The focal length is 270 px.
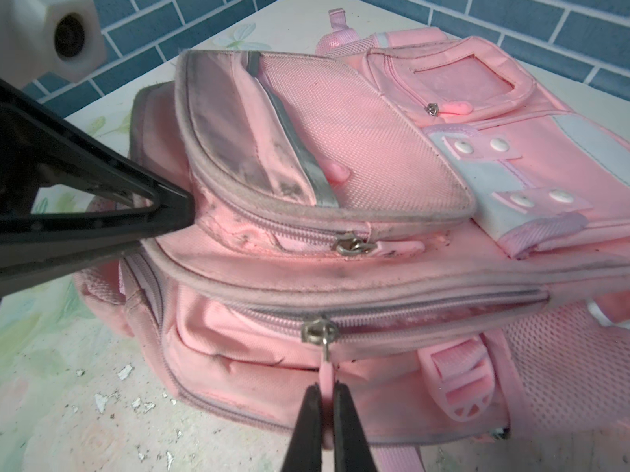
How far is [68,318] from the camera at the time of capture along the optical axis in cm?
26.0

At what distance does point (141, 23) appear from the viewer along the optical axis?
18.91 inches

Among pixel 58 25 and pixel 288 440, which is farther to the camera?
pixel 288 440

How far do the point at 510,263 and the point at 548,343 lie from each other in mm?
42

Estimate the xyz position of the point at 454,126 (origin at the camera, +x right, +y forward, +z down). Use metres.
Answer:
(0.110, 0.208, -0.080)

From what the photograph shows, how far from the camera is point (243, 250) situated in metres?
0.116

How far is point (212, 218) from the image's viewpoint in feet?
0.383

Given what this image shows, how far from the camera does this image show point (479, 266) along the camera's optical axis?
0.395ft

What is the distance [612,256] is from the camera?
0.135 metres

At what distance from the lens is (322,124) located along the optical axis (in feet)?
0.538

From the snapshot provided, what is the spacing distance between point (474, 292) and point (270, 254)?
0.299 feet

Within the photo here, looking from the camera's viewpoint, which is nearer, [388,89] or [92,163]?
[92,163]

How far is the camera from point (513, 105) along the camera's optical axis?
0.231 meters

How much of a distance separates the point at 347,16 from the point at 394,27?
0.305 ft

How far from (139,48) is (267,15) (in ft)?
0.773

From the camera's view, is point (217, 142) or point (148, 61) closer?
point (217, 142)

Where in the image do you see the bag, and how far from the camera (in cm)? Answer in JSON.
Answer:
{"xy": [348, 163], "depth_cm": 14.4}

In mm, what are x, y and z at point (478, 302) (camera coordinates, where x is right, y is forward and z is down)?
(74, 116, 28)
